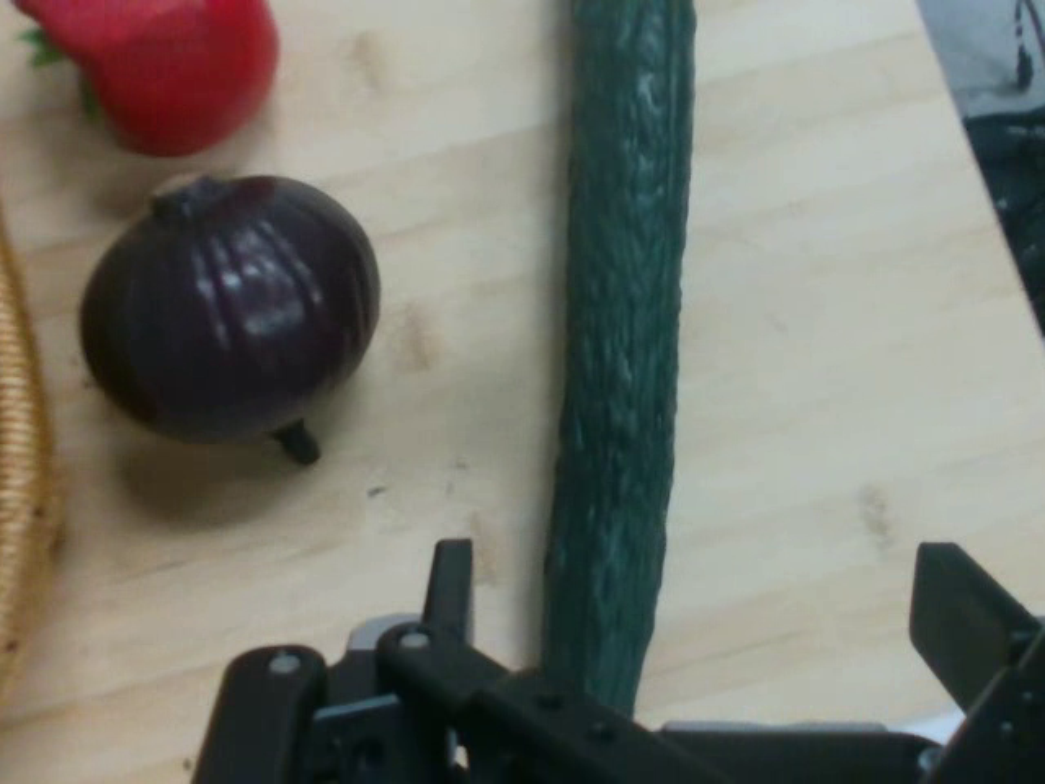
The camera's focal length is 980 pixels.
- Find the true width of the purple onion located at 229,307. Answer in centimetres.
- 7.2 cm
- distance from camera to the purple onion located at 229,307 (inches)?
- 9.8 in
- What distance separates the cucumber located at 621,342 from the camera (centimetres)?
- 28.3 cm
